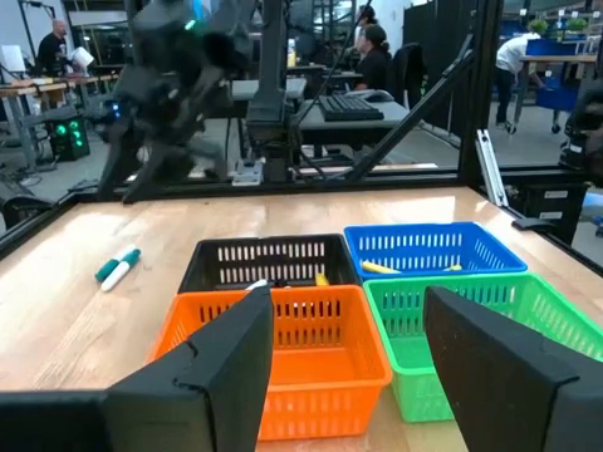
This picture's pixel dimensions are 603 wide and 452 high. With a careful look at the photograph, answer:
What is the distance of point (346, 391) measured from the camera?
24.6 centimetres

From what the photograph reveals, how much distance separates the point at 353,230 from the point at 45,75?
422.6 centimetres

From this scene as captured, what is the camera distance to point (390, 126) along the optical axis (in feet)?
3.561

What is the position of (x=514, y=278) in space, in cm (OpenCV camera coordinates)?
(18.3, 4.5, 34.4)

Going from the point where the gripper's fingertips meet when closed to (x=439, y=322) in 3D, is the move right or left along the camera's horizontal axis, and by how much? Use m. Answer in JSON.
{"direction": "right", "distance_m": 0.021}

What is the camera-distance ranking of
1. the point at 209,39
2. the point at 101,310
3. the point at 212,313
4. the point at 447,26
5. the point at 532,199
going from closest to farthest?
the point at 212,313 → the point at 101,310 → the point at 209,39 → the point at 532,199 → the point at 447,26

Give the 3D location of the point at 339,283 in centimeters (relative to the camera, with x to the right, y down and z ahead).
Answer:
(3.9, 5.7, 40.7)

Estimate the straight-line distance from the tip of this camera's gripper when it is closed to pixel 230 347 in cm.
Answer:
4.4

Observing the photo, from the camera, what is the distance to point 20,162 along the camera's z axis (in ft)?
11.817

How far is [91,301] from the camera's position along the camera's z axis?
0.431m

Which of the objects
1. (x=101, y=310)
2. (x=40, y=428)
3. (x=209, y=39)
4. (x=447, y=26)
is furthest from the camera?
(x=447, y=26)

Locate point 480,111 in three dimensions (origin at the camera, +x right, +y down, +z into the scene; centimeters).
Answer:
(32.0, -20.5, 72.0)

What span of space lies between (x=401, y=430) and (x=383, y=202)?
0.476 metres

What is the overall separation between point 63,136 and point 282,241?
393.4 centimetres

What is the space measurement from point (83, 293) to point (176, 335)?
0.197 meters

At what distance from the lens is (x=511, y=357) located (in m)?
0.067

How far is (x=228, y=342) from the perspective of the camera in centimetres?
7.4

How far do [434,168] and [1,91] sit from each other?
11.648ft

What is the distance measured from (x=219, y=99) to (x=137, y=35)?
120mm

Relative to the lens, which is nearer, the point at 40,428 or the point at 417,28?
the point at 40,428

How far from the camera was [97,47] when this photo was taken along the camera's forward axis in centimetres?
403.8

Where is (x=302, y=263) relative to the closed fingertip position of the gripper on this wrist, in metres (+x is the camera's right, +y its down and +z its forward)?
(-0.011, 0.020, 0.331)

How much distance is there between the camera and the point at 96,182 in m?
0.785

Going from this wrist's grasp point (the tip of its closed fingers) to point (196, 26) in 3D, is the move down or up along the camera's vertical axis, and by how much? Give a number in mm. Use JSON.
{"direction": "up", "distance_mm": 240}

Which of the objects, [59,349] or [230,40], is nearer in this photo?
[59,349]

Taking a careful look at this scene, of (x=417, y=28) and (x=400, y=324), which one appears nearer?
(x=400, y=324)

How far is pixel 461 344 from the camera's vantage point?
84 millimetres
